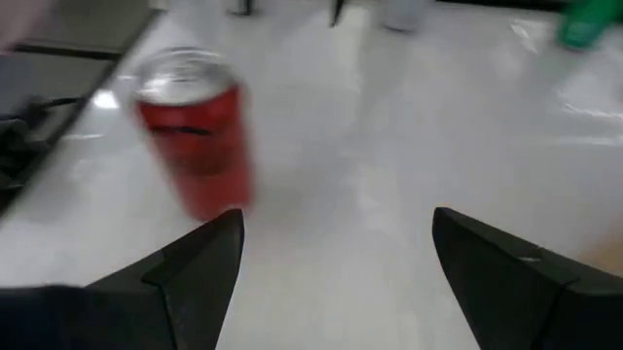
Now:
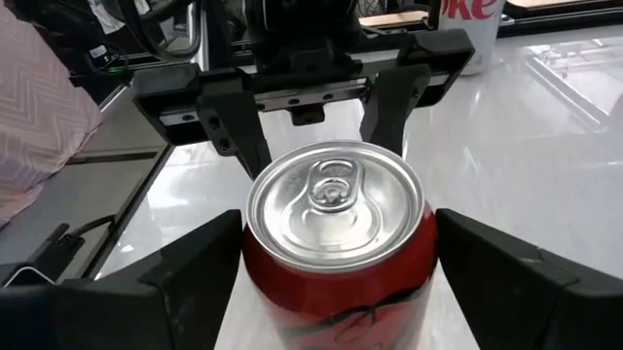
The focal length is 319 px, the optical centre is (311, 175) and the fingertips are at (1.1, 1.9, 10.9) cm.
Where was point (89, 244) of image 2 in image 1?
[57, 116]
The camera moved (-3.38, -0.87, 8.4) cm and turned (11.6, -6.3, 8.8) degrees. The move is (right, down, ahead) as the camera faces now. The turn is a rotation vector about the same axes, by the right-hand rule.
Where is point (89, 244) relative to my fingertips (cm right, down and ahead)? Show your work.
In image 1: (57, 116)
Lens distortion: small, but there's too little parallax to triangulate reliably
Depth by eye ≈ 25.0 cm
Right of the camera ≈ -17.7 cm
Down from the camera ≈ 5.5 cm
From the fingertips = (right, down, depth) − fingertips = (-17.7, 5.5, 25.0) − (1.1, 1.9, 10.9) = (-18.8, 3.6, 14.1) cm
Between the fingers? no
